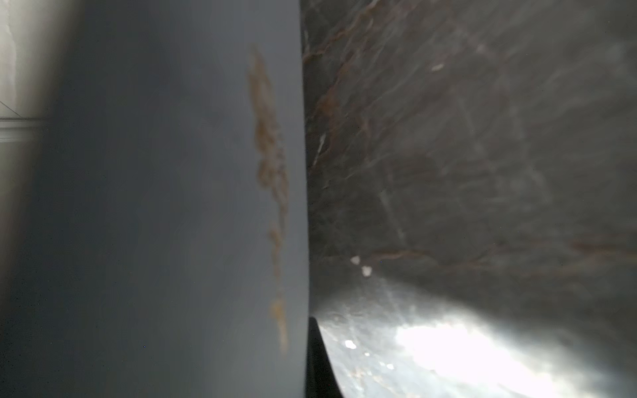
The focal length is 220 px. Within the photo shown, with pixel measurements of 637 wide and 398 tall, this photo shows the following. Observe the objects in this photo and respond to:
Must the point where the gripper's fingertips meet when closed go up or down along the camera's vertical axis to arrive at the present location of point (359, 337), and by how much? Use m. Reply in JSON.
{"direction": "down", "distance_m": 0.020}

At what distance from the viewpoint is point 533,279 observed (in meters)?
0.062

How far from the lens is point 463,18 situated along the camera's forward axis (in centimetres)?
6.2

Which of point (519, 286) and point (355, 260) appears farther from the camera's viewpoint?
point (355, 260)

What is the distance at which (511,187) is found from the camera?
0.062m

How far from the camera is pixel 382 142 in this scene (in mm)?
88

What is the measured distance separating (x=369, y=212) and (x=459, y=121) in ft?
0.150

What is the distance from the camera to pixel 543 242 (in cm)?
5.9

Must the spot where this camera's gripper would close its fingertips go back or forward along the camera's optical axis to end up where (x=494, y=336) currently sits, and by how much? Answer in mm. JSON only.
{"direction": "back", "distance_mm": 23}

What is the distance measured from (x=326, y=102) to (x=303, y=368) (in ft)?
0.320

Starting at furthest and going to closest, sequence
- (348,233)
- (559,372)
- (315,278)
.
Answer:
(315,278)
(348,233)
(559,372)

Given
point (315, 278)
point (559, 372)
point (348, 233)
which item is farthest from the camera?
point (315, 278)

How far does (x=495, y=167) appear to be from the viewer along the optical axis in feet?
0.209

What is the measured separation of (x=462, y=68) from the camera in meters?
0.065

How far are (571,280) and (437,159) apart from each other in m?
0.043

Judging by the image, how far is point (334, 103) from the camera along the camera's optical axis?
101 millimetres

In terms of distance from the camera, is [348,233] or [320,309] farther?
[320,309]

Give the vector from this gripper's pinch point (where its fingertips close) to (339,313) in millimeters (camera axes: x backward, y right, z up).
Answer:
(-36, 19, -12)

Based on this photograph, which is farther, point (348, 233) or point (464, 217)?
point (348, 233)

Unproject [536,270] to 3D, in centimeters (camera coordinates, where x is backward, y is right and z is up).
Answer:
(-6.1, 6.3, -1.8)

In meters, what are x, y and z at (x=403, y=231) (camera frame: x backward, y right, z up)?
(-0.089, 0.038, -0.012)

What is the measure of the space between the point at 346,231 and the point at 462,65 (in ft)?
0.245

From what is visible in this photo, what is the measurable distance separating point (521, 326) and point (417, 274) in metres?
0.030

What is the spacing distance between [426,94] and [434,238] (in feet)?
0.152

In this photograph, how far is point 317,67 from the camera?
0.340 feet

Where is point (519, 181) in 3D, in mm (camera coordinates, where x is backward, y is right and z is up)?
(-61, 58, 4)

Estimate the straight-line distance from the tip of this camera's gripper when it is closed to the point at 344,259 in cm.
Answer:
3.6
